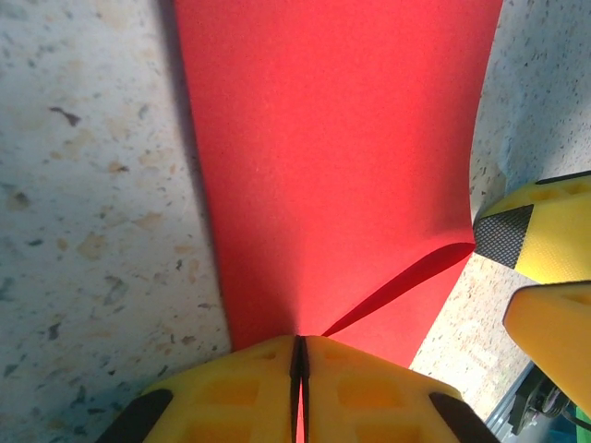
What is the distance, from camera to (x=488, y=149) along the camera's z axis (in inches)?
5.19

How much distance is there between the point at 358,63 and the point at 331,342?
0.06 metres

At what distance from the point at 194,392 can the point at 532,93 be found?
0.16 meters

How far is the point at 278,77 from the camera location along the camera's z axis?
65 mm

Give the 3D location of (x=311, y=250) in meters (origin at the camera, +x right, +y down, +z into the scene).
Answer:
(0.004, 0.007, 0.085)

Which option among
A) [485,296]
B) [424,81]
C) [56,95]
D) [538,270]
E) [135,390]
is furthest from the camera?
[485,296]

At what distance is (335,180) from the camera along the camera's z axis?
0.272ft

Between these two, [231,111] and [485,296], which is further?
[485,296]

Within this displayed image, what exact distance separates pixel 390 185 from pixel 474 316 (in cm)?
12.3

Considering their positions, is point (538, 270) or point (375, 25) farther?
point (538, 270)

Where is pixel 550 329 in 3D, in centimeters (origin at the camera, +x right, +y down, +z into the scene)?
(6.8, 2.9, 9.5)

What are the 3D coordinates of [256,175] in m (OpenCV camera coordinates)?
(-0.007, -0.009, 0.069)

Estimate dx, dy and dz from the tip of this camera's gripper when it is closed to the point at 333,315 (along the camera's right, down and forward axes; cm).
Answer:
(0.9, -0.8, 0.6)

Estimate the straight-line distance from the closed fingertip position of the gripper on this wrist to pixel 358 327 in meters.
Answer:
0.02

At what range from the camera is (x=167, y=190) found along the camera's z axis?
59 mm

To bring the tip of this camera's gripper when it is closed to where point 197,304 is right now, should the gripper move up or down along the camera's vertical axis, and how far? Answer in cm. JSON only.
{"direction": "up", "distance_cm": 1.8}

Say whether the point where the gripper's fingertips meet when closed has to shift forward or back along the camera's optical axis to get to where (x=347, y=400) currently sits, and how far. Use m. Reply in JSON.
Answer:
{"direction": "back", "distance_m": 0.027}

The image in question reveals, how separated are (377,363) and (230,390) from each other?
3.0cm

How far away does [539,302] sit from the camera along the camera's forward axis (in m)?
0.10

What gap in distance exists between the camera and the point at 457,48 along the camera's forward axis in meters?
0.10

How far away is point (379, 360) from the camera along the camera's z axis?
7.4 cm

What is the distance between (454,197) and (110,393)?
0.11 meters

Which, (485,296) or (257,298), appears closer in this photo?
(257,298)

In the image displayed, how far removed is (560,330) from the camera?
93mm

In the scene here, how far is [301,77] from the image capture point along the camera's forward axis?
0.07 meters

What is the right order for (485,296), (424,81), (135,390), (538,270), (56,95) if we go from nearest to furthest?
(56,95) < (135,390) < (424,81) < (538,270) < (485,296)

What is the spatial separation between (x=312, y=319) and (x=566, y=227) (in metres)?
0.11
